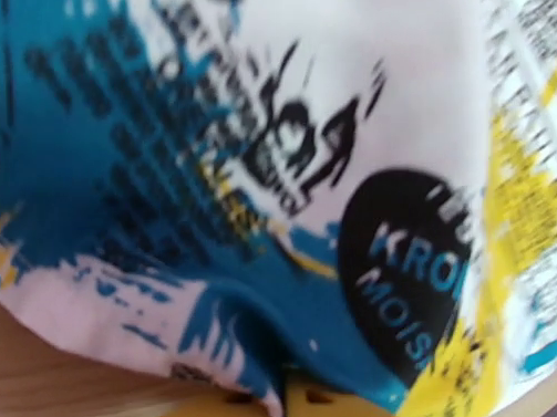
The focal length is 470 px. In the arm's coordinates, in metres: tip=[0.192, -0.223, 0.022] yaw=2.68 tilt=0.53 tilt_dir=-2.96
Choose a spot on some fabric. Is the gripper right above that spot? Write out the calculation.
Fabric: at (157, 22)
Spot straight below the gripper: (254, 352)
Offset right in the picture ≈ -0.020 m
Offset up in the picture ≈ 0.073 m
Picture right, in the arm's axes = (cos(yaw), sin(yaw)) = (cos(2.68), sin(2.68)) = (-0.895, 0.445)
Picture up, in the arm's axes = (-sin(yaw), cos(yaw)) = (-0.445, -0.895)
Move = offset right × picture right + offset up × picture up = -0.020 × (-0.895, 0.445) + 0.073 × (-0.445, -0.895) = (-0.015, -0.074) m
Target = tip + move = (0.192, -0.223) + (-0.015, -0.074) = (0.177, -0.297) m
Distance to move = √((-0.015)² + (-0.074)²) = 0.076 m
Lined up (within 0.02 m)? 0.076 ≥ 0.02, so no
